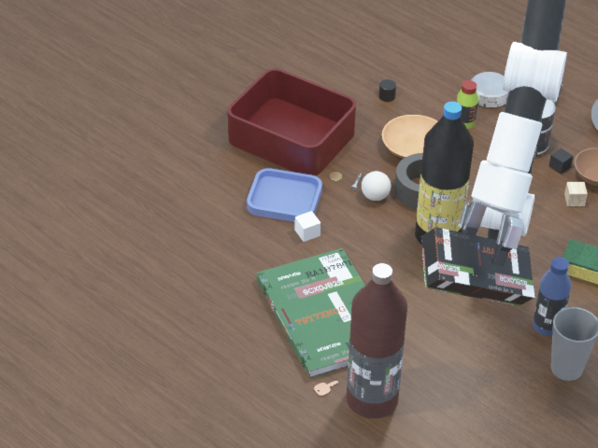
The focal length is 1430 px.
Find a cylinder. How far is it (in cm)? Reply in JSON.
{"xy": [387, 91], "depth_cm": 295.2}
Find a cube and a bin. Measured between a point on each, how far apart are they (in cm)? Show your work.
Cube: pixel (576, 193), depth ≈ 273.2 cm
Bin: pixel (291, 121), depth ≈ 291.9 cm
Difference in the image plane ≈ 56.5 cm
Depth difference = 291.9 − 273.2 = 18.7 cm
Total distance = √(difference in the image plane² + depth difference²) = √(56.5² + 18.7²) = 59.5 cm
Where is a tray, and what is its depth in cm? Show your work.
Location: (283, 194)
Edge pixels: (250, 189), (318, 201)
Apparent span = √((318 − 250)² + (201 − 189)²) = 69 px
True span ≈ 13.4 cm
Distance from the camera = focal length × true span ÷ apparent span = 1430 × 13.4 ÷ 69 = 277.7 cm
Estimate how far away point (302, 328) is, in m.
2.497
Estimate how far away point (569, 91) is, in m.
3.008
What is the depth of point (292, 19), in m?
3.176
